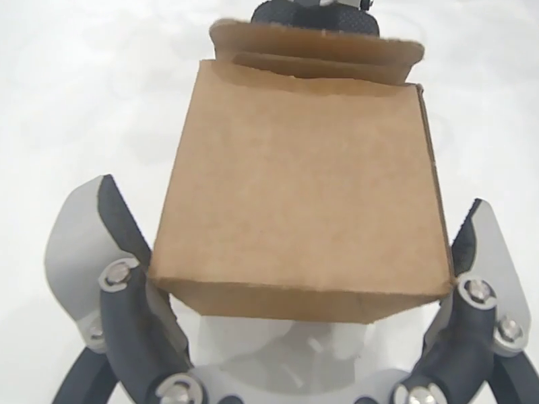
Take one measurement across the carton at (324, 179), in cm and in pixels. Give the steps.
Real size ≈ 8.1 cm
Edge pixels: (175, 162), (438, 192)
Size in pixels = √((438 - 175)² + (192 - 162)²) = 265 px
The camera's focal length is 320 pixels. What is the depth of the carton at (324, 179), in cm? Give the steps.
Depth = focal length · real size / size in pixels = 320 · 8.1 / 265 = 9.8 cm
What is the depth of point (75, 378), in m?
0.074
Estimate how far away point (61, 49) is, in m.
0.233
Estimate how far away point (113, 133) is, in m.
0.198
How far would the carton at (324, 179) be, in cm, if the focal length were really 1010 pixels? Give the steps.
Depth = focal length · real size / size in pixels = 1010 · 8.1 / 265 = 30.9 cm
